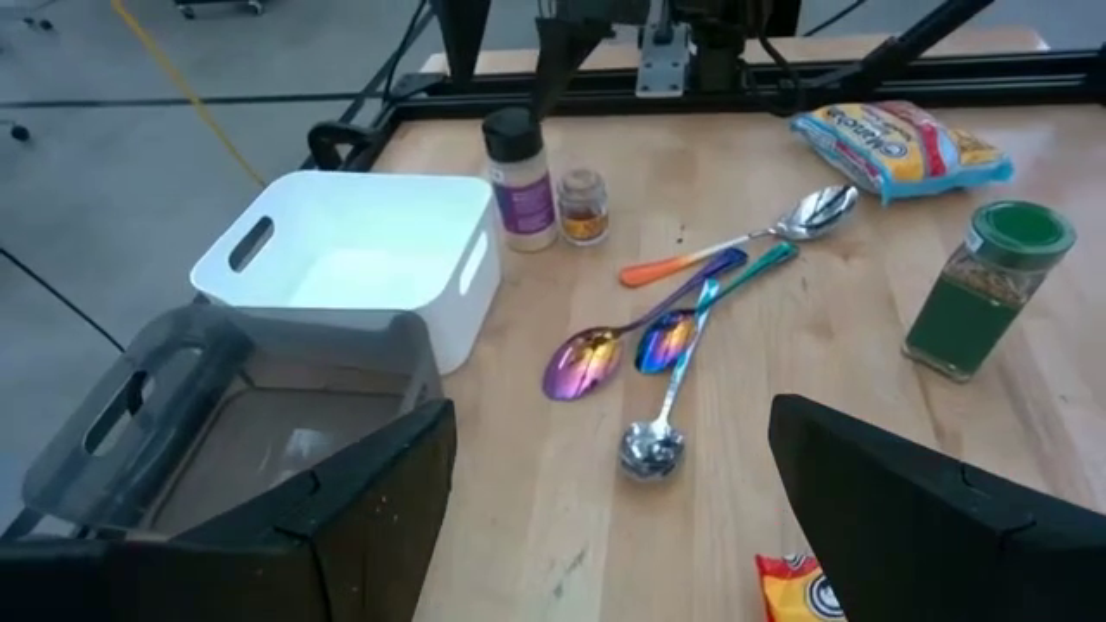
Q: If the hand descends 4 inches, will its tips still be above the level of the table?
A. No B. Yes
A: B
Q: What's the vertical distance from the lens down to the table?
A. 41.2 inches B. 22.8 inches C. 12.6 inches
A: C
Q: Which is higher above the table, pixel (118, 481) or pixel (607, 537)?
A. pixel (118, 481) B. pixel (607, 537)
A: A
